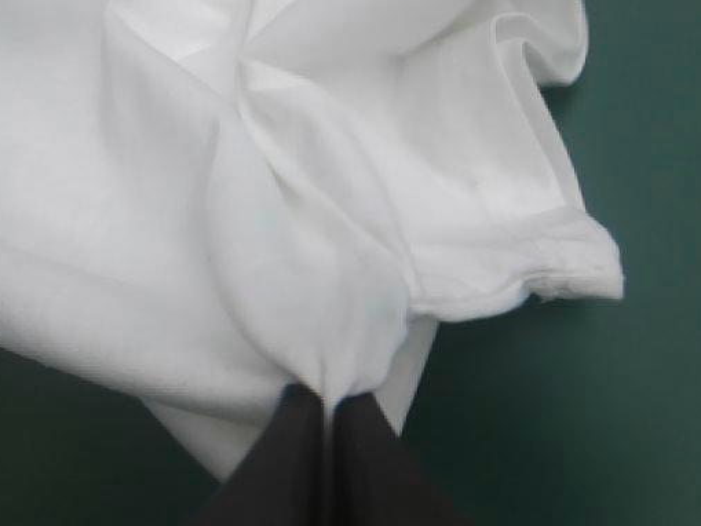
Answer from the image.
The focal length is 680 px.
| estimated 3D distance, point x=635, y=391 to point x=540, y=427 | 2.9 cm |
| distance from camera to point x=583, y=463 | 20.2 cm |
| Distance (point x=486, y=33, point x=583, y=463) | 12.8 cm |
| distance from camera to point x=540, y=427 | 20.6 cm |
